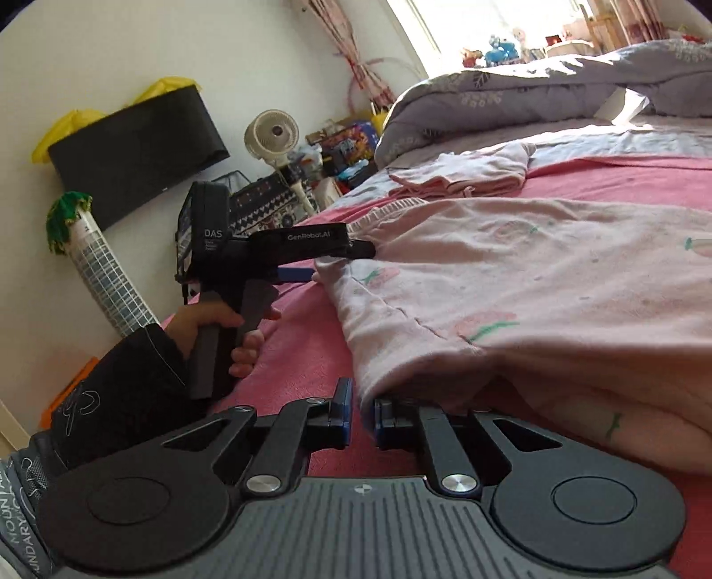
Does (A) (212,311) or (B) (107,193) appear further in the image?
(B) (107,193)

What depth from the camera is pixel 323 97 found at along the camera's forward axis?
220.8cm

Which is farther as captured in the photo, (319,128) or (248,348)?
(319,128)

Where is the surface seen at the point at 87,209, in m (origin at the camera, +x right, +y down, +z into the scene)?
(-1.068, -0.376, 0.923)

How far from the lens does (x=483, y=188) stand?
0.410 meters

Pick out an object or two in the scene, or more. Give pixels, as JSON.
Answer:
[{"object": "black sleeve", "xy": [133, 379]}]

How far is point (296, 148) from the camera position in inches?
74.65

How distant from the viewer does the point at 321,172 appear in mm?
1878

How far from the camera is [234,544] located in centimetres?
4.0

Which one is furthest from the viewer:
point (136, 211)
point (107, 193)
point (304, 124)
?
point (304, 124)

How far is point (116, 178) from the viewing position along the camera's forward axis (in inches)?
43.76

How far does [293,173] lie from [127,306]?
3.450 ft

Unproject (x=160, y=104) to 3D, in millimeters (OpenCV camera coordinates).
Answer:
(-1015, -1010, 1211)

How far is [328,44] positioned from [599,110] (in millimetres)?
2396

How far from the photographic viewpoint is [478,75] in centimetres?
82.1

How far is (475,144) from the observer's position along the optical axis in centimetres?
77.8

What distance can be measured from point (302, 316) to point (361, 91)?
8.764 ft

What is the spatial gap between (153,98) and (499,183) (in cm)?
169.1
